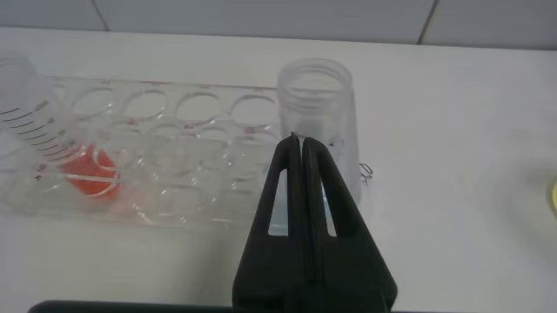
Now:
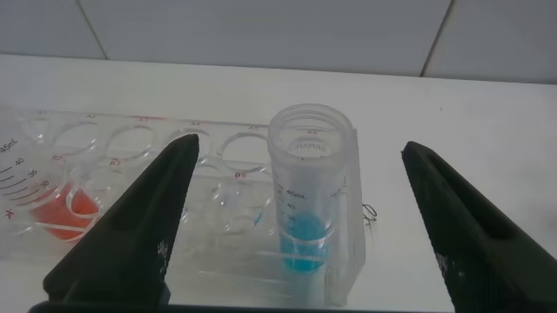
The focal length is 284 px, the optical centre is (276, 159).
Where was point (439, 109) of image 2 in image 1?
[434, 75]
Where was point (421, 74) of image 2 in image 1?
[419, 41]
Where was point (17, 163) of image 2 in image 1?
[49, 121]
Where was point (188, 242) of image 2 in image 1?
[200, 198]
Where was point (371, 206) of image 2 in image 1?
[367, 165]
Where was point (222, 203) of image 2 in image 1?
[229, 163]
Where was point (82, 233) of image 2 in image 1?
[105, 189]
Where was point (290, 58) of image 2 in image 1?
[290, 27]
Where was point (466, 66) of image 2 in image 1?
[463, 33]
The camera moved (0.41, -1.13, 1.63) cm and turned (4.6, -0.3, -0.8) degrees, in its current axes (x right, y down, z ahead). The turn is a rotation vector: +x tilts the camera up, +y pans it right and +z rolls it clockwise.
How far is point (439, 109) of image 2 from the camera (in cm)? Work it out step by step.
Same point in image 1: (434, 75)
Lens distortion: small
Corrected for the turn = (434, 75) rotated by (-4.6, 0.3, 0.8) degrees = (434, 101)
Parallax in y = 101 - 109 = -8 px, too small to triangulate
Depth ≈ 29.2 cm
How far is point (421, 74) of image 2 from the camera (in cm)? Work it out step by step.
Same point in image 1: (419, 41)
Lens distortion: small
Corrected for the turn = (419, 41) rotated by (-4.6, 0.3, 0.8) degrees = (418, 69)
Parallax in y = 69 - 74 = -5 px, too small to triangulate
Depth ≈ 33.0 cm
